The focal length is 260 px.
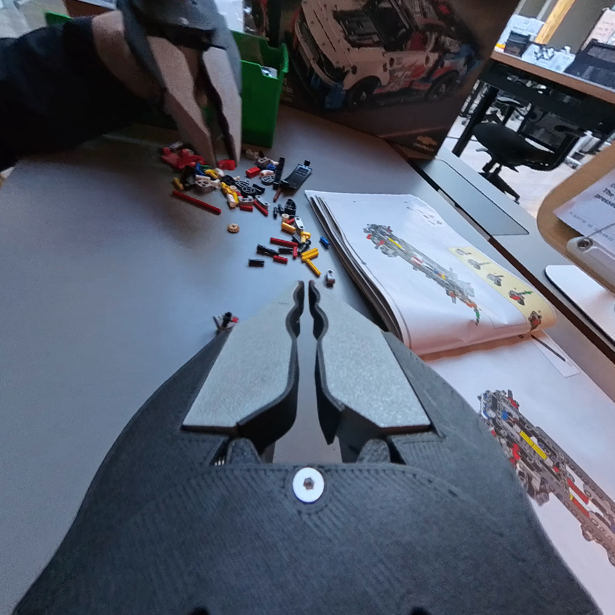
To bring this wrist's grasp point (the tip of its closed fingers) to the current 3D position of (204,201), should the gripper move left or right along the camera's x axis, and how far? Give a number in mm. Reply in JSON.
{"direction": "left", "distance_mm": 122}

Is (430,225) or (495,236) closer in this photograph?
(430,225)

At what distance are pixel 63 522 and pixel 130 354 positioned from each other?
0.091m

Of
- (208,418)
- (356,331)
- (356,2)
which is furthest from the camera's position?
(356,2)

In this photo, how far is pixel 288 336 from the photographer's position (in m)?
0.094

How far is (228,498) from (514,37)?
5363 millimetres

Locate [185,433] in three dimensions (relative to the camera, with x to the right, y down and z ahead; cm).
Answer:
(-3.0, 3.1, 6.3)

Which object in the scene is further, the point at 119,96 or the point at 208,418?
the point at 119,96

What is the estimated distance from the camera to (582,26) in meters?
4.094

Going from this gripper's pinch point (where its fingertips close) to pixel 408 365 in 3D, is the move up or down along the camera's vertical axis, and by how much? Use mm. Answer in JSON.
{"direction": "down", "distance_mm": 32}

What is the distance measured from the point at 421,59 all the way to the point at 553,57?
4.504 m

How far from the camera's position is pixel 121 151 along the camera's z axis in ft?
1.107

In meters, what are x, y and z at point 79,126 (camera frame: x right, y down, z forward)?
(-0.269, -0.213, 0.304)

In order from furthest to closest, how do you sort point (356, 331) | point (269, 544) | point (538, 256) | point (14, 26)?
point (14, 26)
point (538, 256)
point (356, 331)
point (269, 544)

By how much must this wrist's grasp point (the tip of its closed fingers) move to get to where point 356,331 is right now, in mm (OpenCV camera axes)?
(19, 23, -56)

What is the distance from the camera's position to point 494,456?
5.9cm

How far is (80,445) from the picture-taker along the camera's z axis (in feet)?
0.479

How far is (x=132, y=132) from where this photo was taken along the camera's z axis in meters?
0.375

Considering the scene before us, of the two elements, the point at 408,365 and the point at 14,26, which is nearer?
the point at 408,365

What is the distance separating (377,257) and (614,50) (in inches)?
108.10

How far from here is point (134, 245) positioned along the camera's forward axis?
0.245m

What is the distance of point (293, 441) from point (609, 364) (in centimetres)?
34.7

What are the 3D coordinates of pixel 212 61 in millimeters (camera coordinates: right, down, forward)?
(-86, -224, 235)

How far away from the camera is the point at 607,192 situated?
0.885 ft

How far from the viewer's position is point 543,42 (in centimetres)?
399.1

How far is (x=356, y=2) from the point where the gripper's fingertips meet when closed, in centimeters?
59.3

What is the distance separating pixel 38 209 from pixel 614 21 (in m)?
4.353
